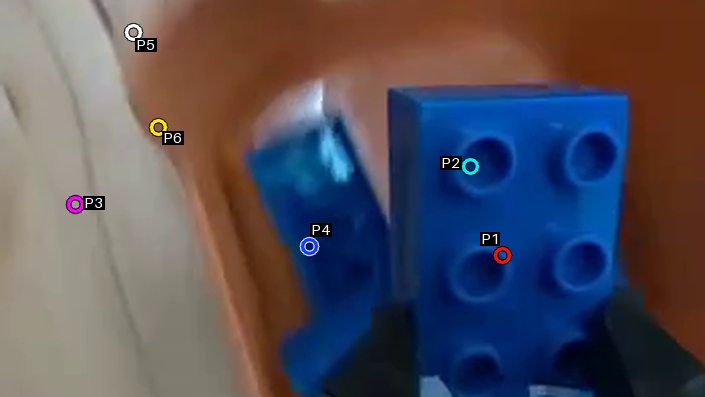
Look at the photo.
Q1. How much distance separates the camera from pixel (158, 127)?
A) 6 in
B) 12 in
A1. A) 6 in

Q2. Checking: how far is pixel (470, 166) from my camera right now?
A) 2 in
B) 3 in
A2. B) 3 in

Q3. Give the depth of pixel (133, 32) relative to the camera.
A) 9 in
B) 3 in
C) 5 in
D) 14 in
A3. A) 9 in

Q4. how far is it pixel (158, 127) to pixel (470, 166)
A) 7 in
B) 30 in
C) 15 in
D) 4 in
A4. D) 4 in

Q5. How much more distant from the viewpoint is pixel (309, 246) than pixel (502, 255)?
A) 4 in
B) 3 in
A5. A) 4 in

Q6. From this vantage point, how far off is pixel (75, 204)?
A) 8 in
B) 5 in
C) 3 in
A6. A) 8 in

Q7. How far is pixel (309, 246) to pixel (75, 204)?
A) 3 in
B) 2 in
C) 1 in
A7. A) 3 in

